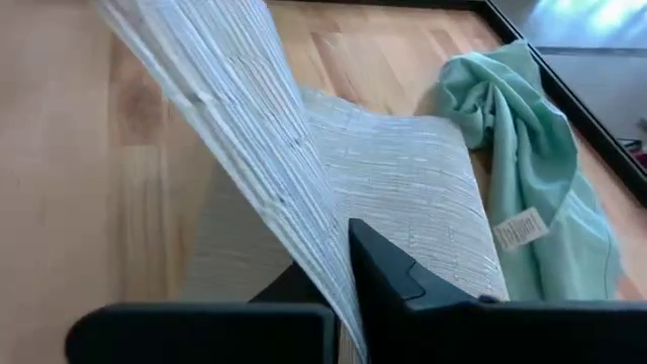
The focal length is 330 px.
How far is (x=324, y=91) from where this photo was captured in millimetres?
367

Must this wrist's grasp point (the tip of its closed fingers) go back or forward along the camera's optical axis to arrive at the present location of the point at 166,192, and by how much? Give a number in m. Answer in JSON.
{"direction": "forward", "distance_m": 0.154}

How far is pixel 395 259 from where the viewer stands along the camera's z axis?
0.076m

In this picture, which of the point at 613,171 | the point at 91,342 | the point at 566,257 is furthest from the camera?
the point at 613,171

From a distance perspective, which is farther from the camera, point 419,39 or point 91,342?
point 419,39

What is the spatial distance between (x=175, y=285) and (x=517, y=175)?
0.995 feet

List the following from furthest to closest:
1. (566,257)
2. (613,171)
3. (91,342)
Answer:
(613,171) → (566,257) → (91,342)

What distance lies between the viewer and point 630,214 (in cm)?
37.9

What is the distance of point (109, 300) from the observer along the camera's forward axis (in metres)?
0.217

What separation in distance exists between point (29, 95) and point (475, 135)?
0.406 meters

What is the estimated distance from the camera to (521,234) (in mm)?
275

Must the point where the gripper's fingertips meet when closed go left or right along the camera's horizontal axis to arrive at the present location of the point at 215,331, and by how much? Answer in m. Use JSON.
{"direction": "left", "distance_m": 0.022}

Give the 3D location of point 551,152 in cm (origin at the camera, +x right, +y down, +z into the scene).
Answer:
(22.4, -3.0, 31.9)

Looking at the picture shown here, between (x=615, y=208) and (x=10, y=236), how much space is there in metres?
0.576

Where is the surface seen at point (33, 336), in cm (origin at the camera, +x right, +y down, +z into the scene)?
(-17.7, 9.3, 19.8)

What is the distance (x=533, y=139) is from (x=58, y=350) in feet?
1.385

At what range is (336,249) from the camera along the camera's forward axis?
0.081 meters

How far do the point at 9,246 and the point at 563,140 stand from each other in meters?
0.464

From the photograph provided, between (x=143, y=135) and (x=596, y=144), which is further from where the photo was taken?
(x=596, y=144)

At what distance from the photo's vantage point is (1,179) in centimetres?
24.0

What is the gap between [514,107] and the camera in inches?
13.18

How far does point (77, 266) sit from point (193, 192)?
0.092 m

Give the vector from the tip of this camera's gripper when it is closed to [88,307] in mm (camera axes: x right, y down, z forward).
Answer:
(-164, 63, 102)

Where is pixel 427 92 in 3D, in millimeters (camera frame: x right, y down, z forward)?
(129, -113, 409)

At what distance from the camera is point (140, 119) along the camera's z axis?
0.291 metres

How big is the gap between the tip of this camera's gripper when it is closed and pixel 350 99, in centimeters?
28.4

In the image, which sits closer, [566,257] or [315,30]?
[566,257]
